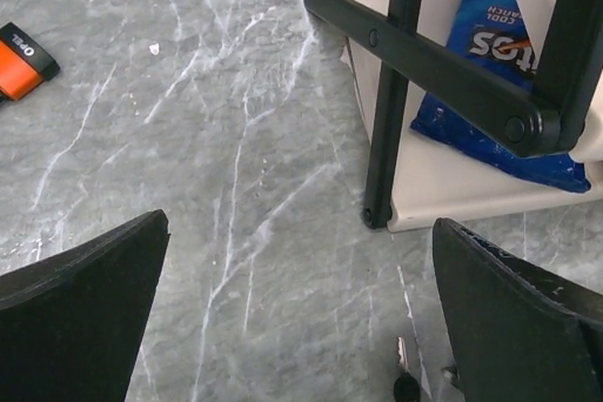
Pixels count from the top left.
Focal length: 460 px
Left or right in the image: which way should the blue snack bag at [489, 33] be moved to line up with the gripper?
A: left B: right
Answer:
A: left
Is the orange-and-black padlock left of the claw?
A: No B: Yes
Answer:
B: Yes
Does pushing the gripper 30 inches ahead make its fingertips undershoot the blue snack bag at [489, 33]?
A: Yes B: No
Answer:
B: No
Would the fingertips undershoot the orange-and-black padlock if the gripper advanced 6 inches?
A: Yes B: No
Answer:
A: Yes
